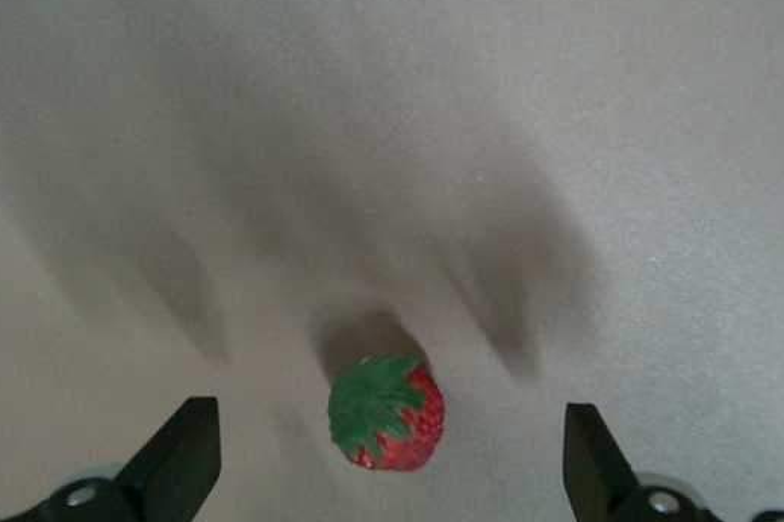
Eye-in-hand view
**How broad is the strawberry? I need it in millimetres. A rough figure will do.**
31mm or so.

